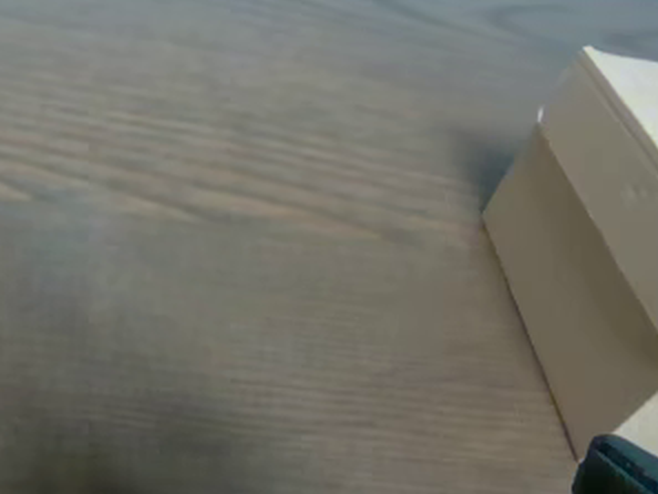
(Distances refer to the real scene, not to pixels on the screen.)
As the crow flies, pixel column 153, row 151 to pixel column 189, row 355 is 4.6 in.
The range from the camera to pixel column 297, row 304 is 11.8 in.
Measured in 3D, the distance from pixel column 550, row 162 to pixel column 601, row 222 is 1.7 in.
